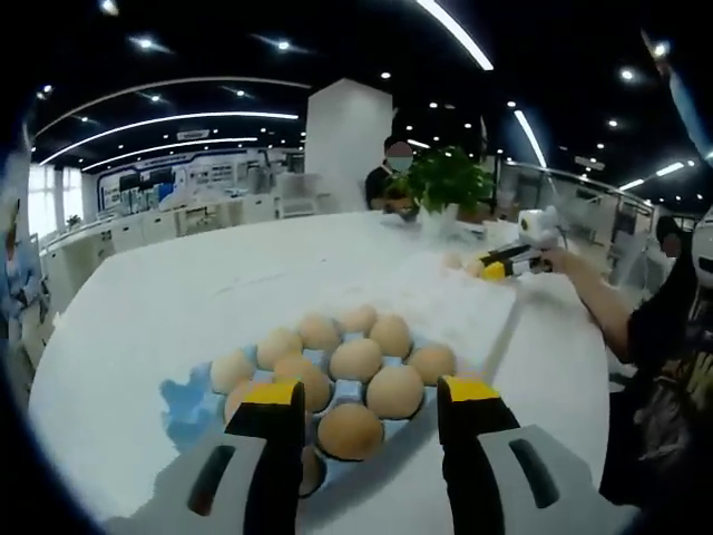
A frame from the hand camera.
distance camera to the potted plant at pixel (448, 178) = 71.4 cm
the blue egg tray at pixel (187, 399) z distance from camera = 13.8 cm
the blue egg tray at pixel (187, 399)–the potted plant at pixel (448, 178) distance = 83.3 cm
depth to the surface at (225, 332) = 26.5 cm
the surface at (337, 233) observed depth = 79.1 cm
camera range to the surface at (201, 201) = 221.5 cm
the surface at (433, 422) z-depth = 16.9 cm
